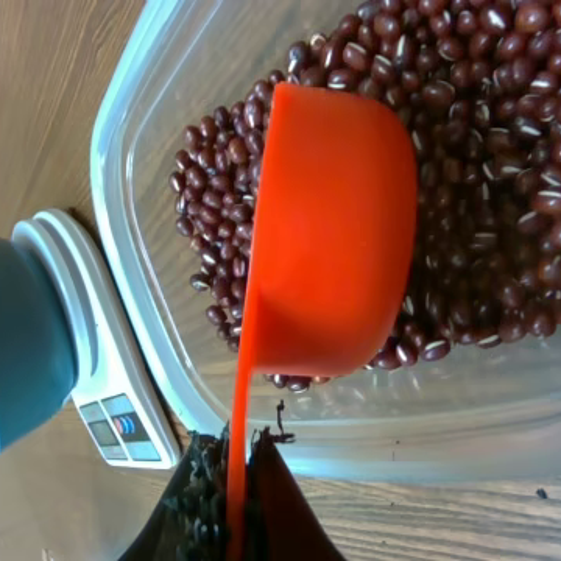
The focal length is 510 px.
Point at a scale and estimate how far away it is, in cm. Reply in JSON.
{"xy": [114, 396], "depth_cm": 37.9}
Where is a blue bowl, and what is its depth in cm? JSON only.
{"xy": [3, 321], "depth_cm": 32.0}
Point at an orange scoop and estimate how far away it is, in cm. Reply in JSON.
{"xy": [335, 215], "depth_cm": 9.4}
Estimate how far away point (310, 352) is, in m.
0.099
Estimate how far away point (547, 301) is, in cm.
10.6
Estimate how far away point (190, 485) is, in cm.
7.3
